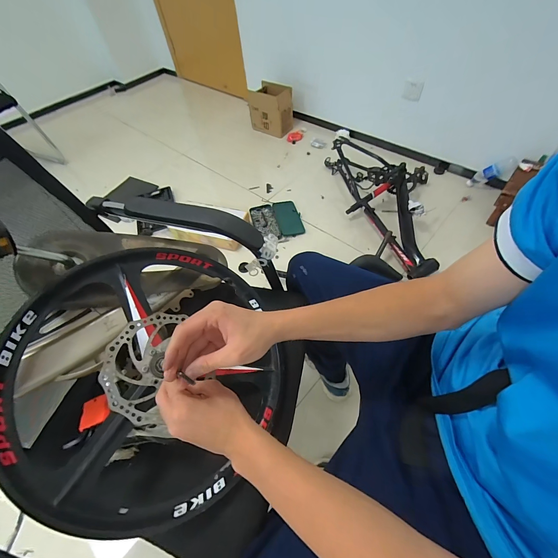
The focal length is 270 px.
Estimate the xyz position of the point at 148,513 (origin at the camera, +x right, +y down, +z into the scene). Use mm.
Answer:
(-178, 318, 373)

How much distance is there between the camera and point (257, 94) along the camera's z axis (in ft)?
5.336

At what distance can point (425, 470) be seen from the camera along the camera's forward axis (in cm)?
38.0

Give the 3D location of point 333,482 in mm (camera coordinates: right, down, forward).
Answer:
(55, 208, 280)

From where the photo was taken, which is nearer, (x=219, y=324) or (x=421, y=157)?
(x=219, y=324)

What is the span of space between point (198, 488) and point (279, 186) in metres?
1.419

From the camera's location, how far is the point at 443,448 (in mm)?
389

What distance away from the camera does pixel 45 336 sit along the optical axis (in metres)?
0.434

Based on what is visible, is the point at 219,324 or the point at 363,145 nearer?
the point at 219,324

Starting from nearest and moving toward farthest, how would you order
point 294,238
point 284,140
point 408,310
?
point 408,310, point 294,238, point 284,140

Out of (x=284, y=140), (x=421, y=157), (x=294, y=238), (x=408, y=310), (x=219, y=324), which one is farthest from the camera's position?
(x=284, y=140)

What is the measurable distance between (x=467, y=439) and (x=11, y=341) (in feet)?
2.052

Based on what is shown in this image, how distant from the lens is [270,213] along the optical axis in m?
1.423

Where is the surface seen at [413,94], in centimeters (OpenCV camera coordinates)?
(68.7, -94.4, 140.9)

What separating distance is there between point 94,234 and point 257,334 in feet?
1.268

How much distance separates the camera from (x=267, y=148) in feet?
5.806

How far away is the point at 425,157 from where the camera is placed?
1.582 meters

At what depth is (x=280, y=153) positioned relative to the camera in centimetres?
173.2

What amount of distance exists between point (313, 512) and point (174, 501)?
0.243 meters

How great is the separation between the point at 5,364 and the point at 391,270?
1.144 m

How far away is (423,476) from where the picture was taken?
1.231ft

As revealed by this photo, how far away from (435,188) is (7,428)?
1.800m

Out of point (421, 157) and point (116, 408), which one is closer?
point (116, 408)
